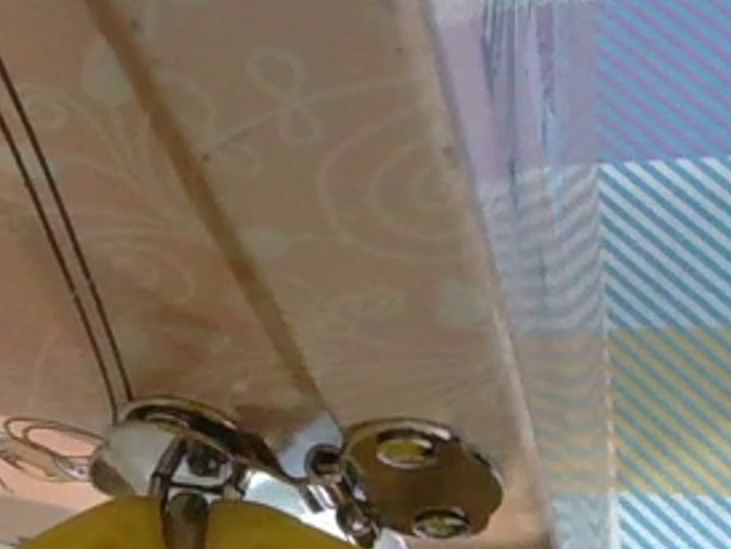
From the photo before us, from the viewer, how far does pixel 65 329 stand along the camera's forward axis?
8.9 cm

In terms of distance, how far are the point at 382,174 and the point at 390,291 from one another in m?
0.012

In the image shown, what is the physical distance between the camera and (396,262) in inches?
2.87

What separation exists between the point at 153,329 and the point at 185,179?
2.1 cm

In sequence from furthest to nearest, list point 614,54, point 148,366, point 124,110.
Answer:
point 614,54 > point 148,366 > point 124,110

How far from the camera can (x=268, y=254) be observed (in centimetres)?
7.4

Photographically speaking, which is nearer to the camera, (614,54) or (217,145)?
(217,145)

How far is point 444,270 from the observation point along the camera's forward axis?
7.4 centimetres

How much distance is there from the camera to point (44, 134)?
6.7 cm

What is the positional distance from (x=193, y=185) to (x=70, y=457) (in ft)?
0.185

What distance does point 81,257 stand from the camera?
79 mm

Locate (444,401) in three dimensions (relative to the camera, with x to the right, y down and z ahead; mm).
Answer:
(6, 10, 87)

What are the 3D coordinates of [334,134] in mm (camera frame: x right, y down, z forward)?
(-2, -8, 63)

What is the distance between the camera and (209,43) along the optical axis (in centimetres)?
5.8

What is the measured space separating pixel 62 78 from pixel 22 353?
0.040 m

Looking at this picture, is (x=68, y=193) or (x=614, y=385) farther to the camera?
(x=614, y=385)

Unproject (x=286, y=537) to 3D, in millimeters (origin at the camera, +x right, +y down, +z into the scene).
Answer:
(-6, 21, 85)

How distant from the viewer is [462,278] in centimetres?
7.5

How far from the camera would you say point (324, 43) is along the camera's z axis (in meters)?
0.058

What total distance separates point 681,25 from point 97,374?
53.0cm

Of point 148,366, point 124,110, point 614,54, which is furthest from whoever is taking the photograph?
point 614,54
